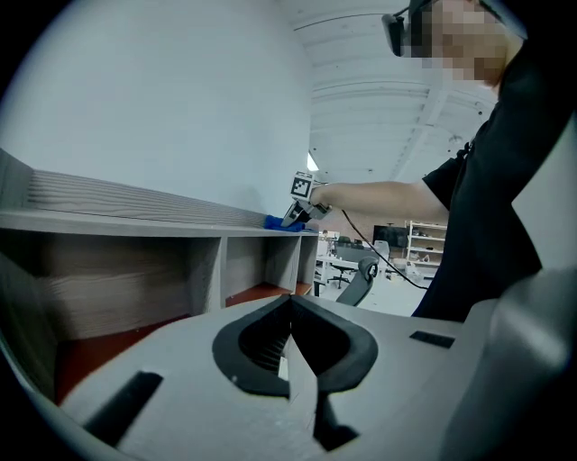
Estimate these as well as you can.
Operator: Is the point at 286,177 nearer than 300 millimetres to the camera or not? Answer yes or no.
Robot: no
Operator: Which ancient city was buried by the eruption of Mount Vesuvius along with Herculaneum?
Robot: Pompeii
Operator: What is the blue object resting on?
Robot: The top of the wooden shelf unit
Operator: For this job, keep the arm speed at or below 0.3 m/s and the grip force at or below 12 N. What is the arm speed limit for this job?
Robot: The arm speed limit is 0.3 m/s.
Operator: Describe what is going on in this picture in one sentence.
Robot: A person in a dark short-sleeved top reaches over a wooden shelf unit with a hand-held device near a blue object, with an office chair and shelves in the background.
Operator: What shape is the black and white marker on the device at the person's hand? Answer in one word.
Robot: Square
